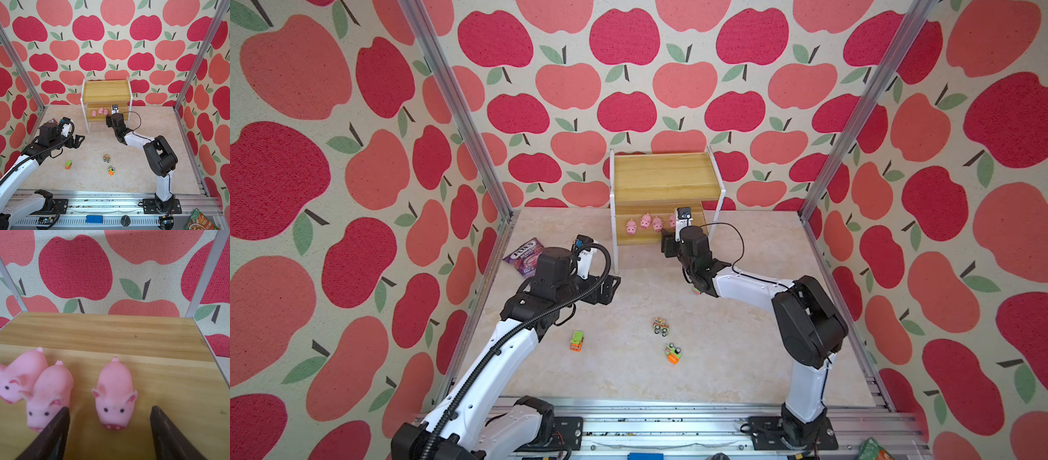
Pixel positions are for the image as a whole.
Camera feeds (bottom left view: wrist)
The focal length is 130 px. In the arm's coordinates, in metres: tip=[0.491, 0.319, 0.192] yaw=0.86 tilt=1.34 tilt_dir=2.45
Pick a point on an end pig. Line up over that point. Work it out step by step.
End pig: pixel (114, 389)
Going straight down, the gripper lands at: (108, 412)
Error right in the picture ~ 0.006 m
Error up in the picture ~ 0.010 m
Picture right, in the arm's axes = (cos(yaw), sin(yaw)) = (cos(0.86), sin(0.86)) = (0.652, 0.758)
Picture up, in the arm's axes = (-sin(yaw), cos(yaw)) = (-0.758, 0.652)
Move = error right * picture right + error up * picture up = 0.006 * (0.652, 0.758) + 0.010 * (-0.758, 0.652) = (-0.004, 0.011) m
New position = tip + move = (0.491, 0.319) + (-0.004, 0.011) = (0.487, 0.330) m
Distance to move = sqrt((-0.004)**2 + 0.011**2) = 0.012 m
Lined up before the move (within 0.02 m)? 0.012 < 0.02, so yes
